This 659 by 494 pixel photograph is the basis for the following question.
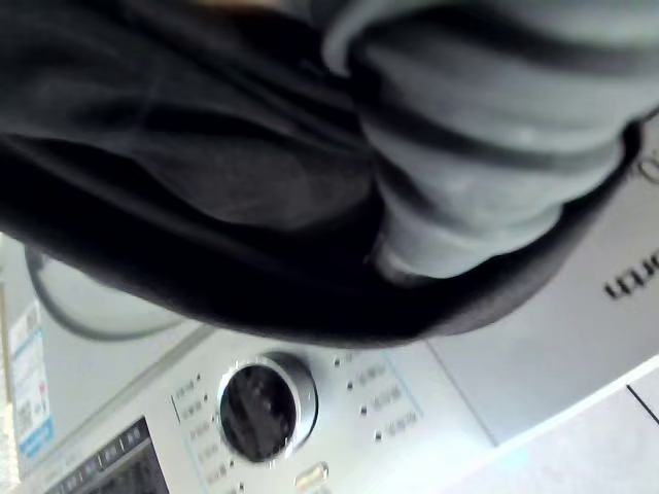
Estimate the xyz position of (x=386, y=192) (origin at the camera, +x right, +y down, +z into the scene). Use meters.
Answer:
(0.011, -0.014, 0.071)

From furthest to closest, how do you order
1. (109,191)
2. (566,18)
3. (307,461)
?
(307,461) > (109,191) > (566,18)

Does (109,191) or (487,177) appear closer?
(487,177)

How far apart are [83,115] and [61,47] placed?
1.7 centimetres

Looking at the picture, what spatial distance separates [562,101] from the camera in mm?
51

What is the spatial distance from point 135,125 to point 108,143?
1.1 cm

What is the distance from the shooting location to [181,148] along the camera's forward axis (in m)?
0.09

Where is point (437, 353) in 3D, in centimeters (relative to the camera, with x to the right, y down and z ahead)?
(4.5, 4.4, 14.1)

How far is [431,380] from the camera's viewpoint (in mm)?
139

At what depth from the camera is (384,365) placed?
0.483ft

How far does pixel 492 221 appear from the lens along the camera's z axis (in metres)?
0.07

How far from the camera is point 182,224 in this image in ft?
0.34

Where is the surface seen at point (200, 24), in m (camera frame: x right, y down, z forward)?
(-0.036, -0.061, 0.082)

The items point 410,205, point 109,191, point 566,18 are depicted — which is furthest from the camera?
point 109,191

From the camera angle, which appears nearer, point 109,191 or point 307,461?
point 109,191

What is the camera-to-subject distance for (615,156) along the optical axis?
2.37 inches

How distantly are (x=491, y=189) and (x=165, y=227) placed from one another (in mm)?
98

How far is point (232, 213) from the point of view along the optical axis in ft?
0.35

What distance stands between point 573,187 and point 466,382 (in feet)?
0.32

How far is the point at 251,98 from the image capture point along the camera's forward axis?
90mm

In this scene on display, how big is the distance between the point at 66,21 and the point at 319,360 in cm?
15.0

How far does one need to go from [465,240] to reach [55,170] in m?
0.12
